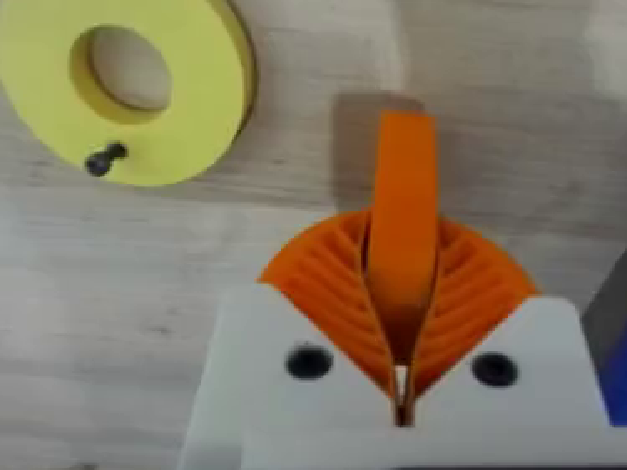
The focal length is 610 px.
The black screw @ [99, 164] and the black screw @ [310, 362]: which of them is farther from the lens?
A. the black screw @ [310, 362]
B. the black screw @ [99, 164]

B

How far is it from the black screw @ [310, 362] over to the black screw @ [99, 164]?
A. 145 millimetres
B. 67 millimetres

A

